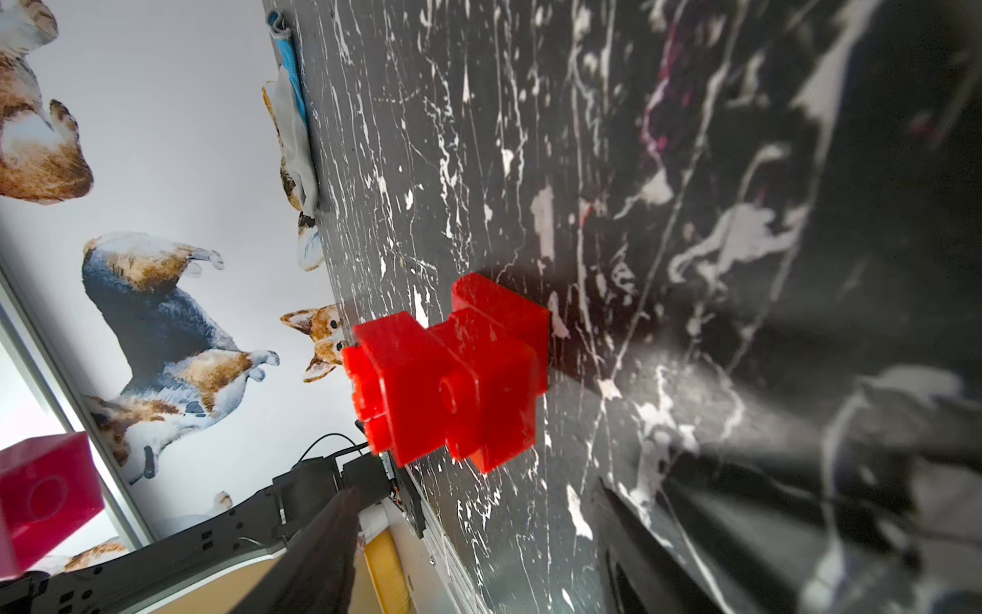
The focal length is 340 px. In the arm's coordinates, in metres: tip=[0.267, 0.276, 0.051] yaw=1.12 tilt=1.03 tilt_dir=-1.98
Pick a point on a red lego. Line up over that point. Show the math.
Red lego: pixel (448, 382)
Spot straight below the gripper: (586, 444)
Offset right in the image ≈ -0.017 m
Offset up in the image ≈ 0.030 m
Image right, in the arm's axes = (cos(yaw), sin(yaw)) = (cos(1.12), sin(1.12)) = (0.436, 0.900)
Image up, in the arm's axes = (-sin(yaw), cos(yaw)) = (-0.900, 0.436)
Move = offset right × image right + offset up × image up = -0.017 × (0.436, 0.900) + 0.030 × (-0.900, 0.436) = (-0.034, -0.002) m
Goal = tip + move = (0.267, 0.276) + (-0.034, -0.002) = (0.233, 0.274) m
Distance to move = √((-0.034)² + (-0.002)²) = 0.034 m
Lined up already (within 0.02 m)? 0.034 ≥ 0.02, so no
